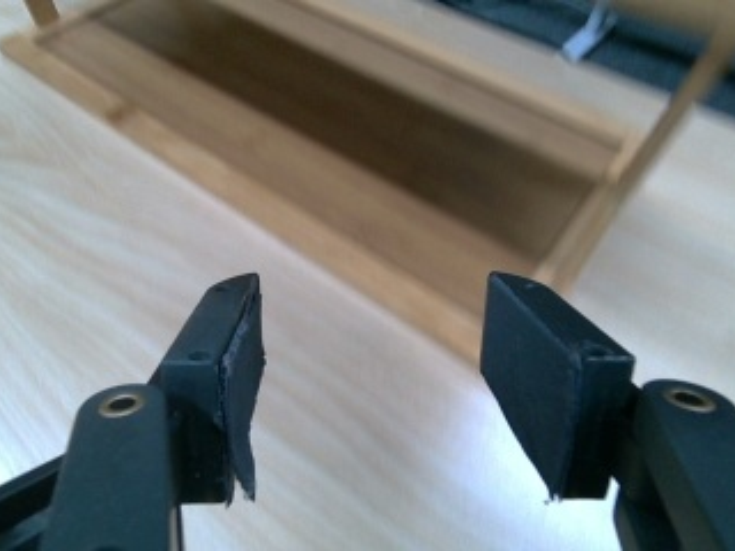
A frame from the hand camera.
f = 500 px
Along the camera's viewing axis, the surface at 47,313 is 26.3 cm out.
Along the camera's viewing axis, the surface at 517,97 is 38.8 cm out.
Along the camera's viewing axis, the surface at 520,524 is 22.5 cm out.
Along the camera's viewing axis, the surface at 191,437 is 7.1 cm out.
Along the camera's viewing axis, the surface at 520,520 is 22.6 cm out.
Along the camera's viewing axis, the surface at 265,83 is 38.0 cm out.
